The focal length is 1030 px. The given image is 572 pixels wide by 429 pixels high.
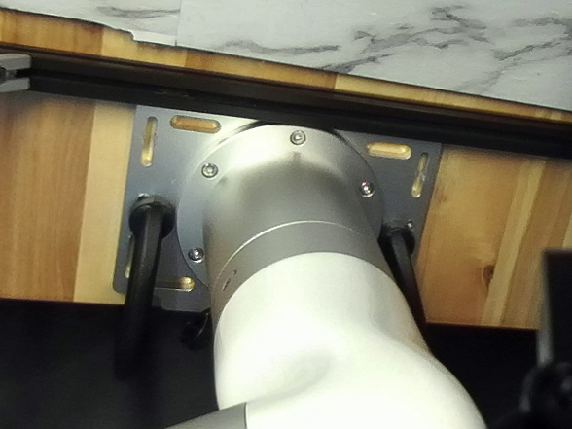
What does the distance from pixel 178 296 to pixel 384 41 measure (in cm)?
20.4

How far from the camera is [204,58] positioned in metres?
0.610

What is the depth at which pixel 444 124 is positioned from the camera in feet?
2.053

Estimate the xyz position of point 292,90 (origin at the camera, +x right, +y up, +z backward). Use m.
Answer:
(0.006, 0.074, -0.621)

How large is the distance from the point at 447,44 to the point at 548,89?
7.5 centimetres

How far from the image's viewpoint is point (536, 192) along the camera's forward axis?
2.175ft

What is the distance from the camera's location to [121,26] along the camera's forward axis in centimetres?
59.5

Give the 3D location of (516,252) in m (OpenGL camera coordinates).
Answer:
(0.156, -0.026, -0.680)

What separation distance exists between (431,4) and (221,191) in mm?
166

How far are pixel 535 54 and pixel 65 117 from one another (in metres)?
0.282

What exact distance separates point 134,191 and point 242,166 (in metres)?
0.079

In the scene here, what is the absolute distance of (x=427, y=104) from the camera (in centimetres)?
63.0

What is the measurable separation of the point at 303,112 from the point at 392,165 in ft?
0.228

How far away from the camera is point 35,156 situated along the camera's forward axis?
629 mm

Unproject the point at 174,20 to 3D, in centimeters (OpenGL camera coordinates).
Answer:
(-6.0, 10.9, -59.6)

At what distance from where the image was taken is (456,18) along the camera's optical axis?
61.2 centimetres

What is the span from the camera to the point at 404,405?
37.6 cm

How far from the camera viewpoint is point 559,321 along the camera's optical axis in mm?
118
